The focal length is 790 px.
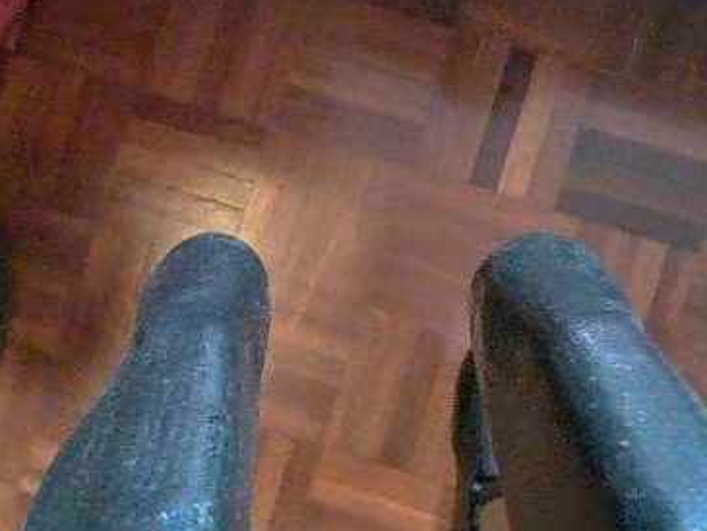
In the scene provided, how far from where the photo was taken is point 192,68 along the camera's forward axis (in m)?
0.681

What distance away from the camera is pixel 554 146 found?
674mm

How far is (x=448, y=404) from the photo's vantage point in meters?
0.678

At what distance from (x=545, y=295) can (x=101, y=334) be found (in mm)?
655

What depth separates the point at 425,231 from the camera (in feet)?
2.221

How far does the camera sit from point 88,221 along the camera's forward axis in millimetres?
688

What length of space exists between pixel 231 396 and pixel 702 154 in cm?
68.4

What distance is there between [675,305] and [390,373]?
24.7 cm

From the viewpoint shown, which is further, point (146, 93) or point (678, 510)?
point (146, 93)

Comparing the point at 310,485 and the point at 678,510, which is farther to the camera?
the point at 310,485

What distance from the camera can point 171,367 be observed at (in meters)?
0.068

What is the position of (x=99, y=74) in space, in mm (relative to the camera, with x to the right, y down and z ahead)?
(-228, -171, 684)

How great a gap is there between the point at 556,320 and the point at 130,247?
64.7 cm

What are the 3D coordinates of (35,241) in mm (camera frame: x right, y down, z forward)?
(-287, -22, 689)

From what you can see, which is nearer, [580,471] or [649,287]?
[580,471]

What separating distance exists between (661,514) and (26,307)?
0.706 m

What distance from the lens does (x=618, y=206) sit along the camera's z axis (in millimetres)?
675

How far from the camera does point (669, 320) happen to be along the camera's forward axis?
2.217 ft

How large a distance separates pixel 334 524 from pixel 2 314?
0.342 meters

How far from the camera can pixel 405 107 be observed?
676 millimetres

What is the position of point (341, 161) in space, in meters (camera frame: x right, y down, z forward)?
(-0.012, -0.090, 0.678)
